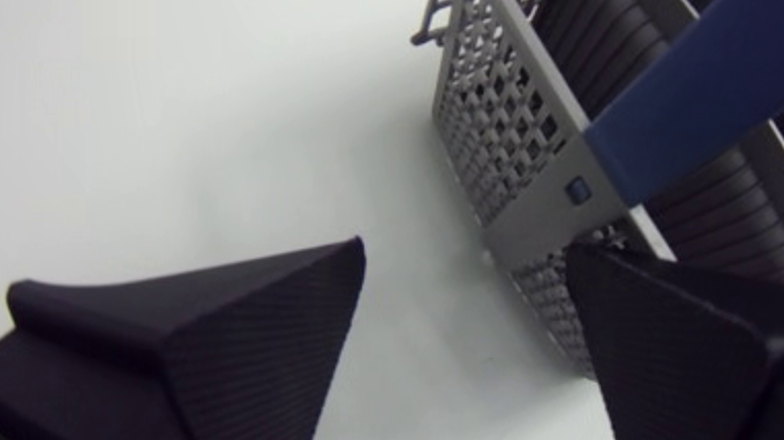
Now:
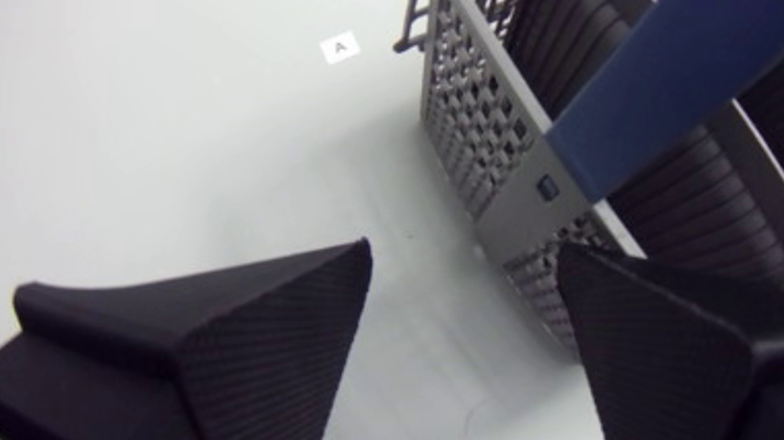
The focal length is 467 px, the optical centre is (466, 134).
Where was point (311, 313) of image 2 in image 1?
on the gripper
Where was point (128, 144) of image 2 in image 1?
[298, 127]
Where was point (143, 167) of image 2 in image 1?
[317, 156]
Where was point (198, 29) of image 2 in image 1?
[388, 17]
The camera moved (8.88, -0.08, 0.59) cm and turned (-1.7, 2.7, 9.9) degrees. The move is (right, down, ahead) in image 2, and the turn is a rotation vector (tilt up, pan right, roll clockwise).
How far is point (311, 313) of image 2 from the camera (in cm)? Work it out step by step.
In image 1: it moves with the camera, so can't triangulate
Depth ~ 7.6 cm
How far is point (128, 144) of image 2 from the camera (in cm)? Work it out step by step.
In image 1: (298, 127)
Lens distortion: too large to triangulate
Depth ~ 19.7 cm
